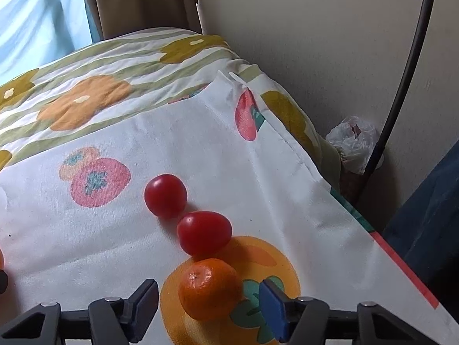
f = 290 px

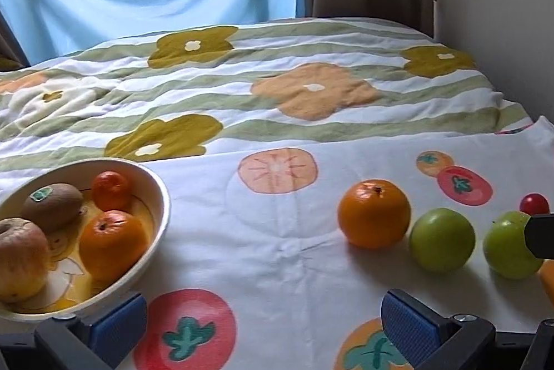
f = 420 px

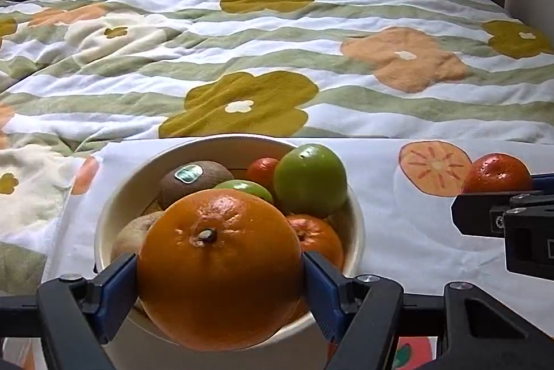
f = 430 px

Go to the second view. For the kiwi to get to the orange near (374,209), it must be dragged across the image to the right.
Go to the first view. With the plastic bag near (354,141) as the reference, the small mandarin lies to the left in the picture.
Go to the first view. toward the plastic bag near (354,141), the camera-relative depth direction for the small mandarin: farther
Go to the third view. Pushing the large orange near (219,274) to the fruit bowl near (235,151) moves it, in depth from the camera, farther
